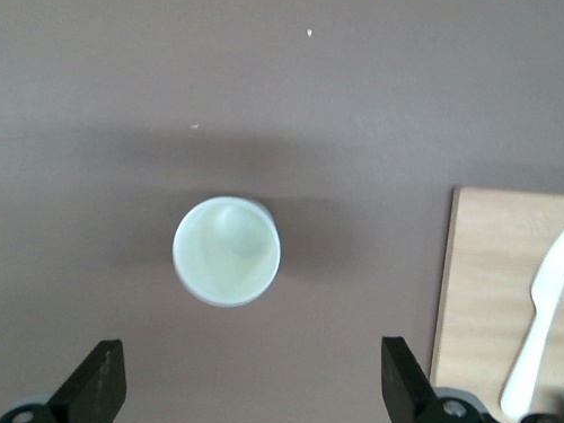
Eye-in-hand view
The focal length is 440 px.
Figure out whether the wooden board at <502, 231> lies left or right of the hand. To bring the tool in line with the wooden board at <502, 231>, nudge it right.
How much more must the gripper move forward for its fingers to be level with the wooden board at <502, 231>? Along where the gripper points, the separation between its tips and the wooden board at <502, 231> is 19.4 cm.
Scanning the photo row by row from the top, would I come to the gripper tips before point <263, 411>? Yes.
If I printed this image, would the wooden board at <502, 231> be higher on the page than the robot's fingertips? Yes.
